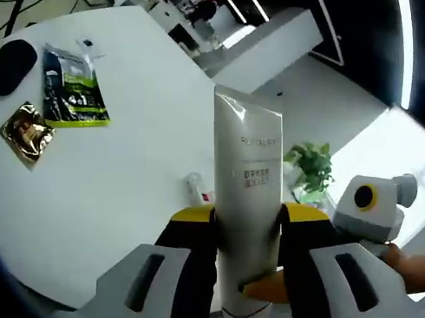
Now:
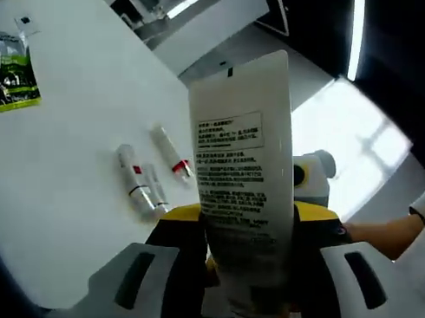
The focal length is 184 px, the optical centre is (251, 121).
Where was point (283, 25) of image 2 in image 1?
[337, 55]
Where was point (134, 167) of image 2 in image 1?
[203, 195]
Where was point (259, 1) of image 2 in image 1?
[312, 30]
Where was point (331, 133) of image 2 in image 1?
[386, 165]
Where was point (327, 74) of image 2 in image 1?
[382, 103]
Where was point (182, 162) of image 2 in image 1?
hidden
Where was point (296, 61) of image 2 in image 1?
[352, 91]
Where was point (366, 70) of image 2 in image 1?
[419, 98]
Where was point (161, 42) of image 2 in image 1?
[219, 71]
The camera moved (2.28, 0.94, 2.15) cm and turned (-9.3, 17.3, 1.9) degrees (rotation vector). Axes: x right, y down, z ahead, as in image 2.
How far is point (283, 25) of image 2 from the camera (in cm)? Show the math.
In image 1: (337, 55)
Lens distortion: too large to triangulate
Estimated depth ≈ 328.3 cm
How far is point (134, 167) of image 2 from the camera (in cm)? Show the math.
In image 1: (203, 195)
Lens distortion: too large to triangulate
Estimated depth ≈ 23.6 cm
